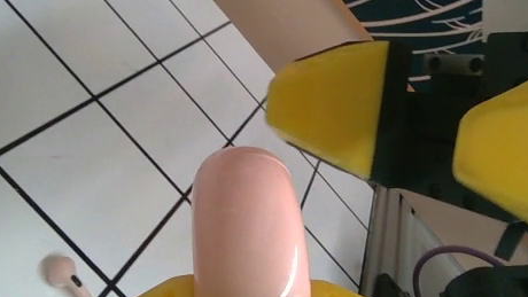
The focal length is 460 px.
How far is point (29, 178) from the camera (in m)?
0.264
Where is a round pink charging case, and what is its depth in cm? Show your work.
Location: (249, 253)
Edges: (194, 278), (309, 268)
Size in the image = √((309 - 194)² + (278 - 268)²) = 115 px
Actual size ≈ 1.9 cm
Distance = focal length · actual size / size in the image = 460 · 1.9 / 115 = 7.6 cm
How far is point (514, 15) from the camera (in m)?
0.175
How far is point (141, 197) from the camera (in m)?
0.319
